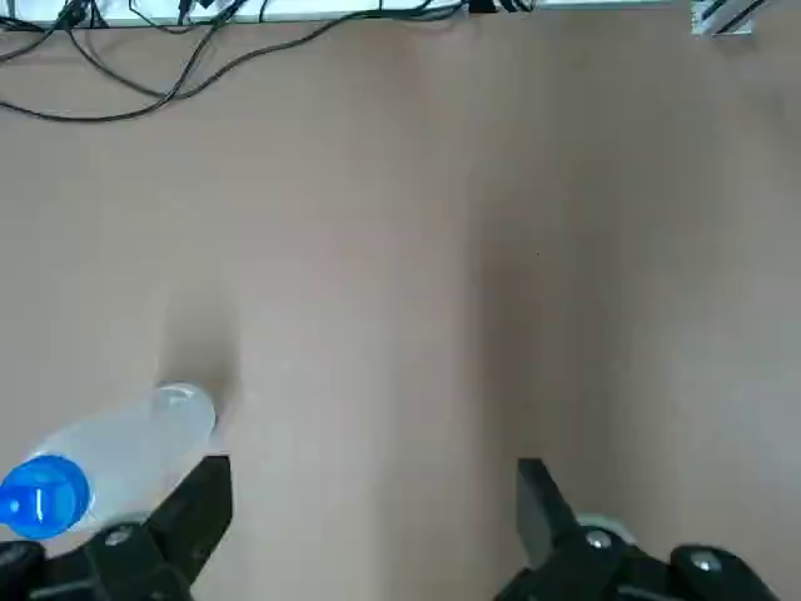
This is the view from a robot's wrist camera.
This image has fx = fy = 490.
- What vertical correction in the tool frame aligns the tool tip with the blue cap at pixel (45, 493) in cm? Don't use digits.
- down: twelve centimetres
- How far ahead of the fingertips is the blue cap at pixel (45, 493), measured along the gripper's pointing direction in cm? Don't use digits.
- twenty centimetres
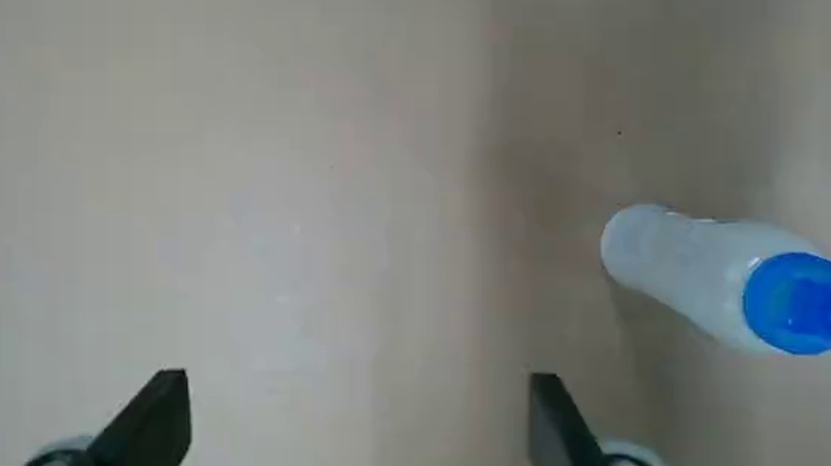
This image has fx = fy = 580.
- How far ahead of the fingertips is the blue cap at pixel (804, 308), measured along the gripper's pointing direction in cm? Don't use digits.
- nineteen centimetres
